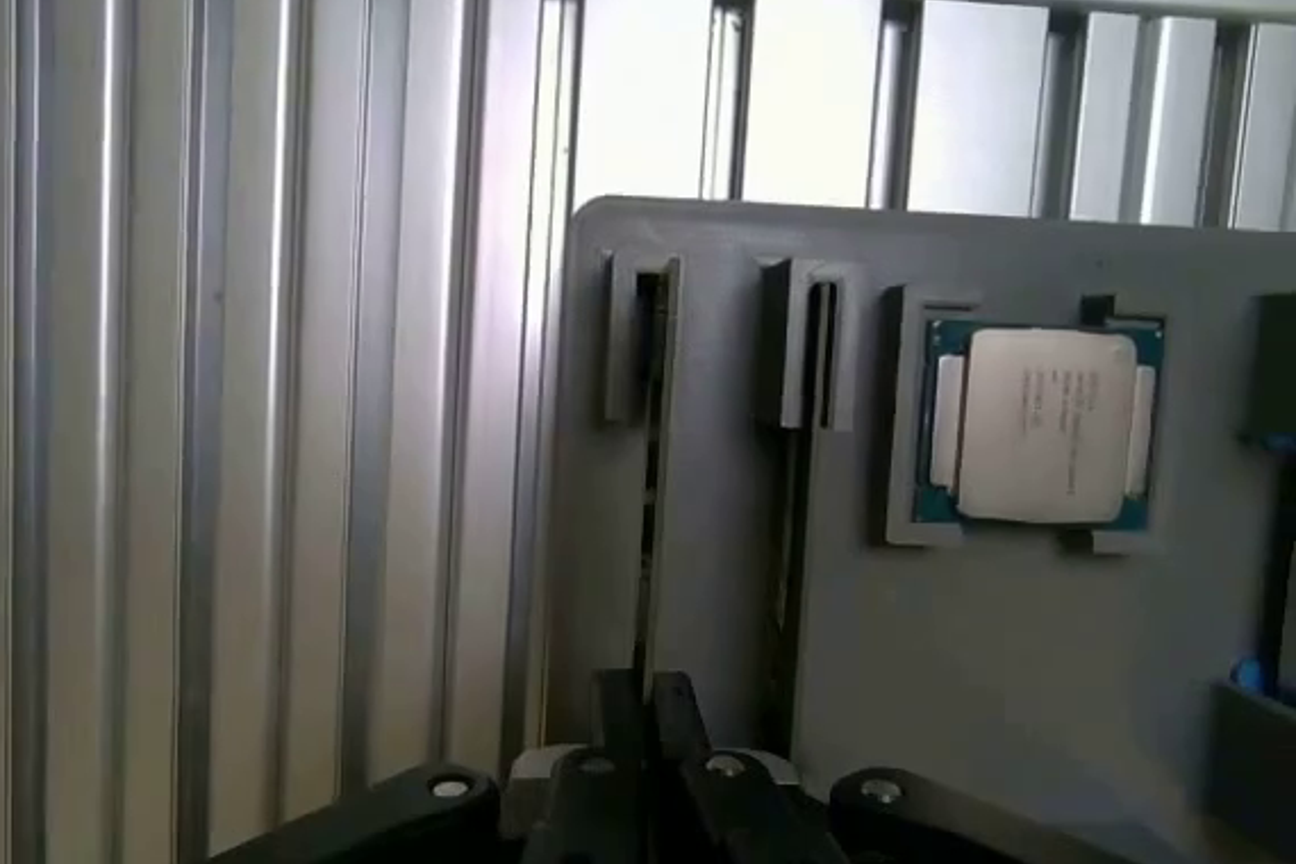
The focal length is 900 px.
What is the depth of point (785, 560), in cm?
20.8
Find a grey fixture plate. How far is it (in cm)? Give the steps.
Position in the image: (1026, 669)
Edge pixels: (550, 533), (1261, 572)
Span in pixels = sqrt((1261 - 550)^2 + (572 - 533)^2) = 712 px
Real span: about 17.2 cm
Distance = focal length * real span / span in pixels = 900 * 17.2 / 712 = 21.7 cm
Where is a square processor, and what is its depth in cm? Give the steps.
Position in the image: (1035, 414)
Edge pixels: (923, 417), (1150, 428)
Span in pixels = sqrt((1150 - 923)^2 + (428 - 417)^2) = 227 px
Real span: about 5.2 cm
Distance = focal length * real span / span in pixels = 900 * 5.2 / 227 = 20.6 cm
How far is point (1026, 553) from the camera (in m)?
0.212
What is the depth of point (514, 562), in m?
0.215
